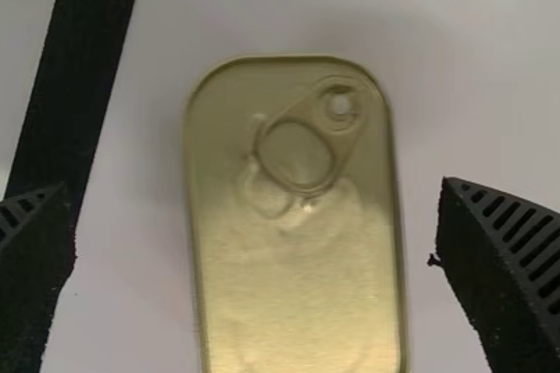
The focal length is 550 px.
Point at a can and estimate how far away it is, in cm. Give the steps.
Pixel: (291, 181)
Endpoints: (194, 255), (400, 235)
Size in pixels = √((400 − 194)² + (255 − 235)²) = 207 px
True size ≈ 6.5 cm
Distance = focal length × true size ÷ size in pixels = 550 × 6.5 ÷ 207 = 17.3 cm
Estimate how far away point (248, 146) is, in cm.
16.7
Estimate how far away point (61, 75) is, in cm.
17.4
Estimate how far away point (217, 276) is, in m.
0.166
